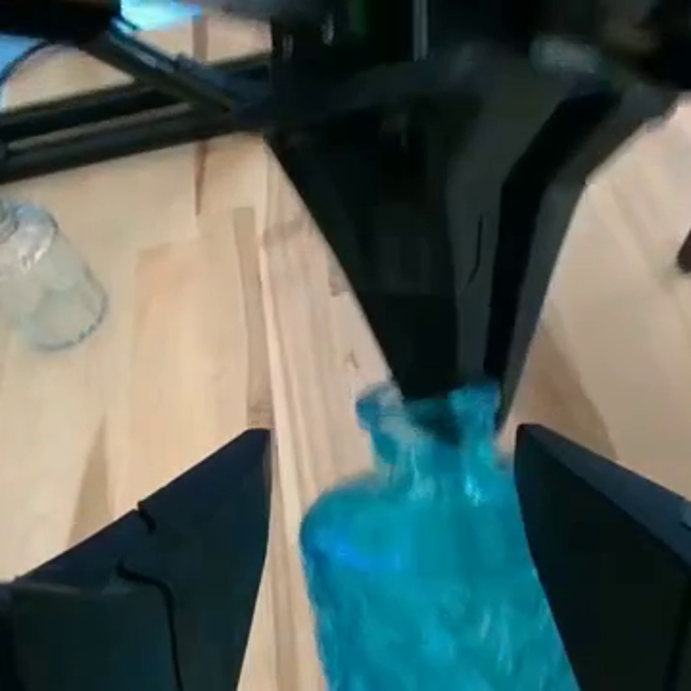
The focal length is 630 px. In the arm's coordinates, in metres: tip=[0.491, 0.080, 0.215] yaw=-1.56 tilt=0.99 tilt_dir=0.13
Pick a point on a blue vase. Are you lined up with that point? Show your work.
Blue vase: at (425, 588)
Spot straight below the gripper: (406, 491)
Offset right in the image ≈ 0.002 m
Offset up in the image ≈ -0.017 m
Image right, in the arm's axes = (cos(yaw), sin(yaw)) = (cos(-1.56), sin(-1.56)) = (0.011, -1.000)
Image up, in the arm's axes = (-sin(yaw), cos(yaw)) = (1.000, 0.011)
Move = offset right × image right + offset up × image up = 0.002 × (0.011, -1.000) + (-0.017) × (1.000, 0.011) = (-0.017, -0.002) m
Target = tip + move = (0.491, 0.080) + (-0.017, -0.002) = (0.474, 0.078) m
Distance to move = √((-0.017)² + (-0.002)²) = 0.017 m
Lined up (within 0.02 m)? 0.017 < 0.02, so yes
